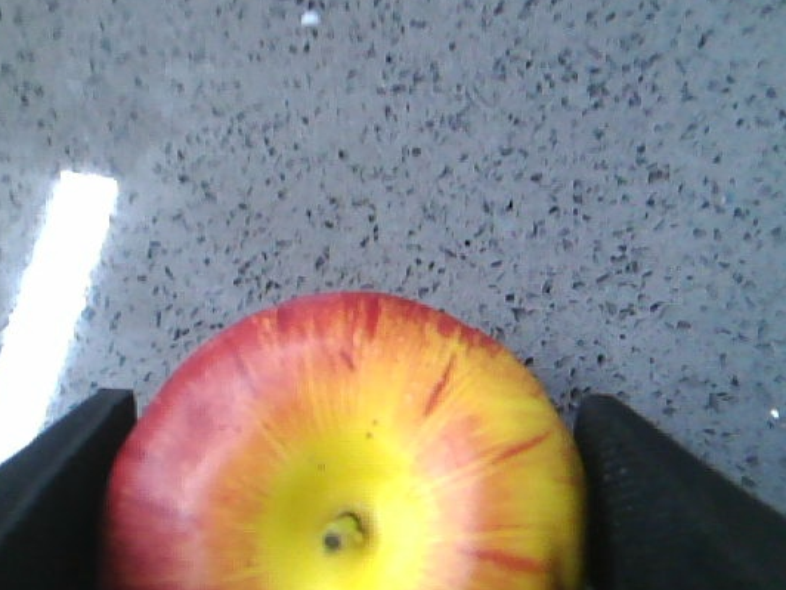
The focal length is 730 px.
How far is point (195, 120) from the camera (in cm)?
17.9
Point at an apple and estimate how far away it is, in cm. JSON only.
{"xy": [350, 472], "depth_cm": 9.7}
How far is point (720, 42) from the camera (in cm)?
18.1
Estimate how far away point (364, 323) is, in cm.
10.6
